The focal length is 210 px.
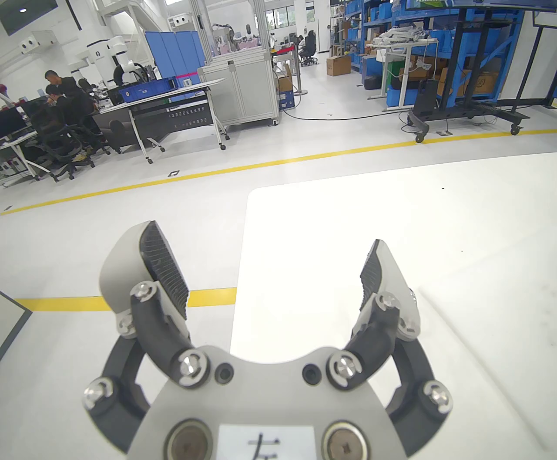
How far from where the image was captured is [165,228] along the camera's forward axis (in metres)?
1.691

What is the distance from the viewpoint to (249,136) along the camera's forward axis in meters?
2.833

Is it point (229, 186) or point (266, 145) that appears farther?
point (266, 145)

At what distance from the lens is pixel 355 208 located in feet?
1.332

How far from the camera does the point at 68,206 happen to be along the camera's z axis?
2.313 meters

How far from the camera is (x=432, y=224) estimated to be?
348 mm

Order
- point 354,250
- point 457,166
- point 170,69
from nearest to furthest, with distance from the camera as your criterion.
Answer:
point 354,250 → point 457,166 → point 170,69

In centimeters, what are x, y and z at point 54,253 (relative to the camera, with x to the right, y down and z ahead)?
(-189.4, 20.1, 170.6)

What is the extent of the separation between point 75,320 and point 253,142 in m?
2.432

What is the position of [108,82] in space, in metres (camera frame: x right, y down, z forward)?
(-2.454, -2.240, 2.936)

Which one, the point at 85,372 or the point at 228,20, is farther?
the point at 228,20

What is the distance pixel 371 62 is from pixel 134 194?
178.72 inches

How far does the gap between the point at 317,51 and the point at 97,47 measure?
7.041 metres

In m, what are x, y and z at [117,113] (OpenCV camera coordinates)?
(-2.246, -1.713, 2.913)

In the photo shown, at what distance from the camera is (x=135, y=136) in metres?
3.163

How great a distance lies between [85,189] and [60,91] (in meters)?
1.812

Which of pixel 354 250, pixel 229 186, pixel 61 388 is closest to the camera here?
pixel 354 250

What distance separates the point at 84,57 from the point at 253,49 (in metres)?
2.715

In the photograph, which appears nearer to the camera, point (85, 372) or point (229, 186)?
point (85, 372)

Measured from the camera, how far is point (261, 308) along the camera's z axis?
11.78 inches

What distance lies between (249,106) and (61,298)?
293.7cm

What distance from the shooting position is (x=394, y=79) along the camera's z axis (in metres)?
2.618

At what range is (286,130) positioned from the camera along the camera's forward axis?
276.8 centimetres
